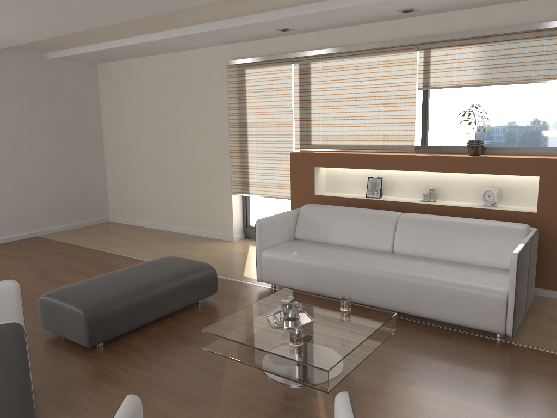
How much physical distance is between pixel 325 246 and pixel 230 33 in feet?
8.38

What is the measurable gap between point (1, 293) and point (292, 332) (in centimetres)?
172

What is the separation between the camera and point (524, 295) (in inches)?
139

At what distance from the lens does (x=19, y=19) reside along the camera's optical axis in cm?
434

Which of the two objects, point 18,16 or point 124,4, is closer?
point 124,4

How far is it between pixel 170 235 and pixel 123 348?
350cm

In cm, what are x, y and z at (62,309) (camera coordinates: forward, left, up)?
(341, 153, -71)

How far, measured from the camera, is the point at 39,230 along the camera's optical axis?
277 inches

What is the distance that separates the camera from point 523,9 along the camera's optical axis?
4077mm

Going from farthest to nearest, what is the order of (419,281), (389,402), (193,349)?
(419,281), (193,349), (389,402)

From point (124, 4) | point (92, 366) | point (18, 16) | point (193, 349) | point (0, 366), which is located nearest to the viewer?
point (0, 366)

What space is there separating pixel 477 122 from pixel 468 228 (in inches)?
49.5

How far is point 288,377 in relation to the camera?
2.62 metres

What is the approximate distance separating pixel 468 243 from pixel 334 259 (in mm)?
1105

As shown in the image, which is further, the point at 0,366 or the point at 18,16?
the point at 18,16

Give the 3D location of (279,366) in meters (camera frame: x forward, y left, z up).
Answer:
(2.64, 0.00, -0.86)

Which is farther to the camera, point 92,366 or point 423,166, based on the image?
point 423,166

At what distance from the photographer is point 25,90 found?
6.70 meters

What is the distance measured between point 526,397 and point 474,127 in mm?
2754

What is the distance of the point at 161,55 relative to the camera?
6.68 m

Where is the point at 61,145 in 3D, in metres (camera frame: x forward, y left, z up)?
(7.19, 3.23, 0.95)

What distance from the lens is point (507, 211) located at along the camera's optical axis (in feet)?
14.1

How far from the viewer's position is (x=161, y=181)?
7.10 metres
